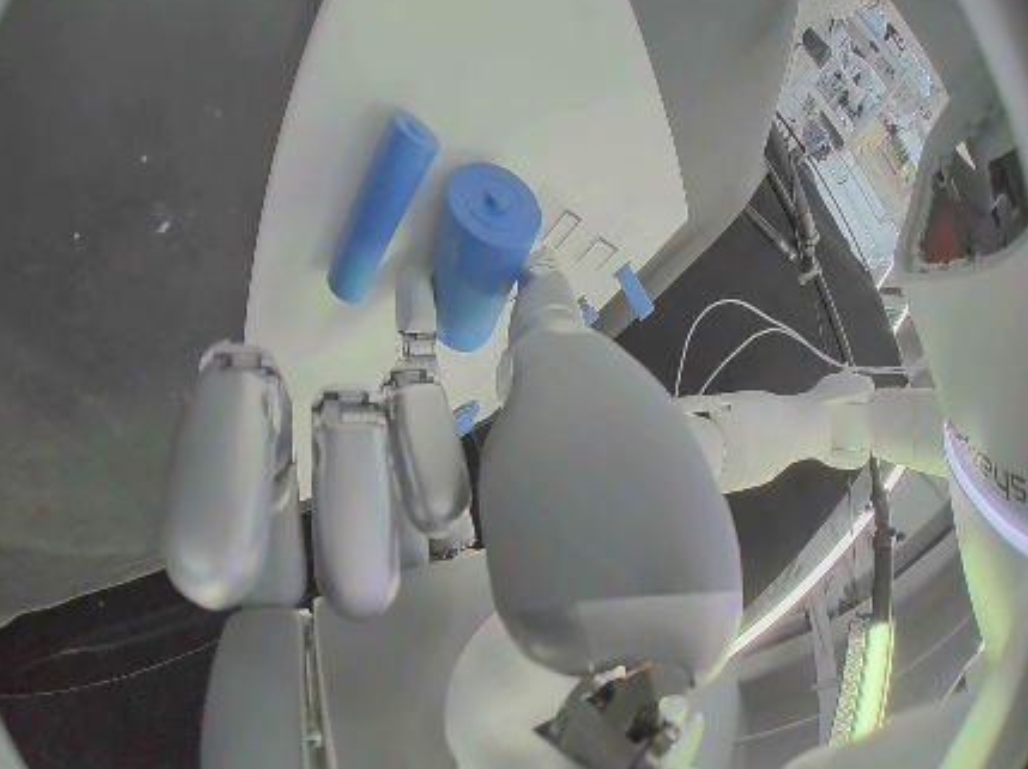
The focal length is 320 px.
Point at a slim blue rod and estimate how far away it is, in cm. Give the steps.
Pixel: (379, 207)
Endpoints: (336, 292), (420, 120)
Size in pixels = √((420 − 336)² + (292 − 120)²) = 191 px
Real size ≈ 4.9 cm
Depth = focal length × real size / size in pixels = 320 × 4.9 / 191 = 8.2 cm
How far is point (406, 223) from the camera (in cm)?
10.9
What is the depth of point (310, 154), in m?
0.07
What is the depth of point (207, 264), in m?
0.07
